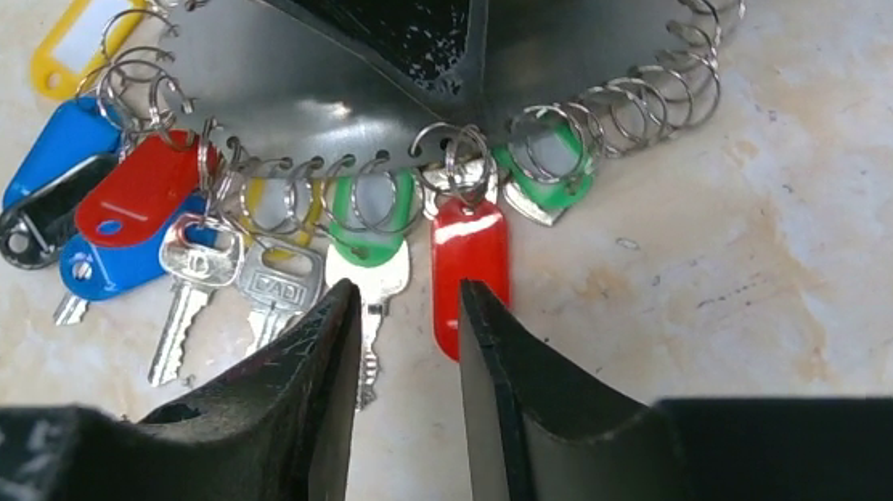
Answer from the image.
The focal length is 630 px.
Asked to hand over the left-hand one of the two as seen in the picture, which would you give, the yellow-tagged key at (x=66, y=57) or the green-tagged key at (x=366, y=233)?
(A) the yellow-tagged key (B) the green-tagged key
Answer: A
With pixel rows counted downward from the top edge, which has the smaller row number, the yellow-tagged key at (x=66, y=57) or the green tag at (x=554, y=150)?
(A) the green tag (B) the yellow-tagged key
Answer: B
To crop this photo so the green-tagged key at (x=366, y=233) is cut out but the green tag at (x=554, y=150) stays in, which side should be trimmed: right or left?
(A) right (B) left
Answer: B
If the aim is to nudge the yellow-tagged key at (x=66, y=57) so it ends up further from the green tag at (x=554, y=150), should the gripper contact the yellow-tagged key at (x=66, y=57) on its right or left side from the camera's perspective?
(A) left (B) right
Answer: B
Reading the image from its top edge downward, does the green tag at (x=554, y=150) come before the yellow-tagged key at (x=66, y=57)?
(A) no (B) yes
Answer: A
